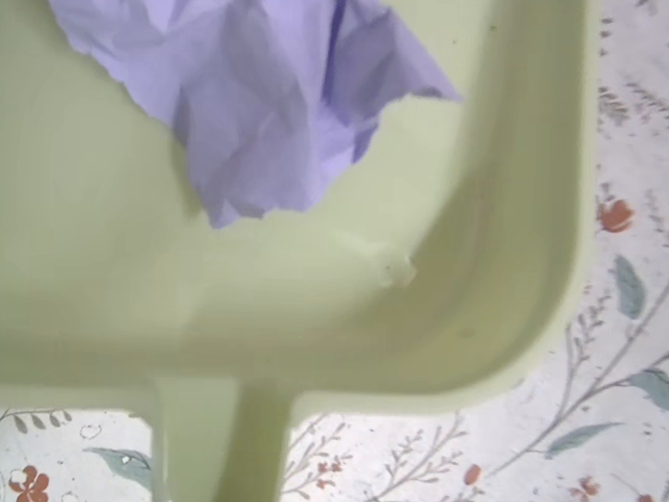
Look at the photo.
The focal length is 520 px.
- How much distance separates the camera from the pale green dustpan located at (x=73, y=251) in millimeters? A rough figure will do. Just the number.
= 89
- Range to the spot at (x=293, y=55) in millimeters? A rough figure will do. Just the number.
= 87
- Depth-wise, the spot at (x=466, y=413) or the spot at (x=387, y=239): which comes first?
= spot at (x=387, y=239)
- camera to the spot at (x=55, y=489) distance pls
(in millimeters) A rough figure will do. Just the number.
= 182
